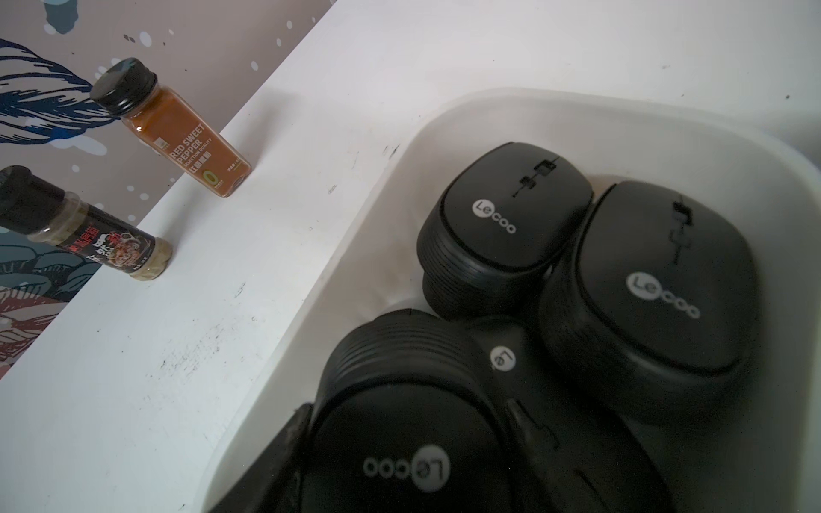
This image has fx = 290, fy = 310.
Query: Is the white bin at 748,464 sitting left or right of the fingertips?
Result: right
Query: Distance, please: fingertips to the black mice at 503,221. In m, please. Leave out the unit.
Result: 0.079
